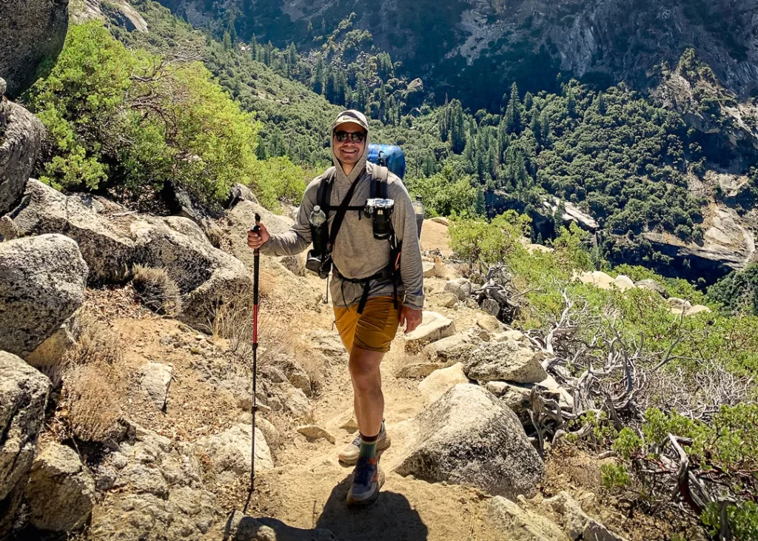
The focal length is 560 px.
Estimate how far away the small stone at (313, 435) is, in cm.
536.7
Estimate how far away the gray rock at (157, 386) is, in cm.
457.0
